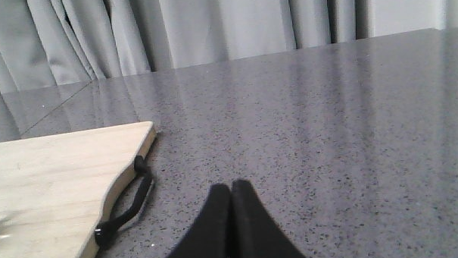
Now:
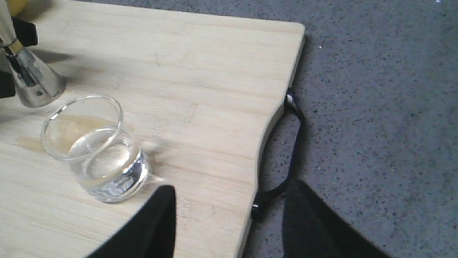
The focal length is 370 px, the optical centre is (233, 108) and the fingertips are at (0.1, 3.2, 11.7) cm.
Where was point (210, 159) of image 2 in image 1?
[59, 211]
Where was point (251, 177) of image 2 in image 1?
[96, 210]
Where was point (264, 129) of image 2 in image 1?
[113, 181]
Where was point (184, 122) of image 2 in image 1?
[37, 195]
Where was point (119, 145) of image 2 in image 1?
out of view
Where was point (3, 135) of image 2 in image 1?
out of view
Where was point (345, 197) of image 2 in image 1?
[186, 212]
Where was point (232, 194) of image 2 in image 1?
[76, 225]
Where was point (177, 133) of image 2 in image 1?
[29, 204]
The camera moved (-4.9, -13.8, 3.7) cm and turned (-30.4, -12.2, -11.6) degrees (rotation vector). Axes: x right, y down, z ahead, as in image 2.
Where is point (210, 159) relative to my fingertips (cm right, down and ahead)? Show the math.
In image 1: (59, 211)
Lens distortion: small
With the camera's turn undone = (59, 211) rotated by (30.4, 12.2, 11.6) degrees = (150, -18)
Disparity in y = -18 − 159 = -177 px
Pixels from centre = -18 − 108 = -126 px
Depth = (focal length × move down − pixels from centre × move ahead) ÷ disparity = (370 × (-13.8) − (-126) × 3.7) ÷ (-177) = (-5106 − (-466.2)) ÷ (-177) = -4639.8 ÷ (-177) = 26.2 cm
Right of the camera = (x − centre x) × depth ÷ focal length = (210 − 233) × 26.2 ÷ 370 = -1.6 cm
Down from the camera = (y − centre y) × depth ÷ focal length = (159 − 108) × 26.2 ÷ 370 = 3.6 cm
From the fingertips = (right, down, depth) − fingertips = (-1.6, 3.6, 26.2) − (0.1, 3.2, 11.7) = (-1.7, 0.4, 14.5) cm
Between the fingers? no
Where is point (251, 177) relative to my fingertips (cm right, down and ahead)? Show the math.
In image 1: (96, 210)
Lens distortion: small
With the camera's turn undone = (96, 210) rotated by (30.4, 12.2, 11.6) degrees = (183, -12)
Disparity in y = -12 − 177 = -189 px
Pixels from centre = -12 − 108 = -120 px
Depth = (focal length × move down − pixels from centre × move ahead) ÷ disparity = (370 × (-13.8) − (-120) × 3.7) ÷ (-189) = (-5106 − (-444)) ÷ (-189) = -4662 ÷ (-189) = 24.7 cm
Right of the camera = (x − centre x) × depth ÷ focal length = (251 − 233) × 24.7 ÷ 370 = 1.2 cm
Down from the camera = (y − centre y) × depth ÷ focal length = (177 − 108) × 24.7 ÷ 370 = 4.6 cm
From the fingertips = (right, down, depth) − fingertips = (1.2, 4.6, 24.7) − (0.1, 3.2, 11.7) = (1.1, 1.4, 13.0) cm
Between the fingers? no
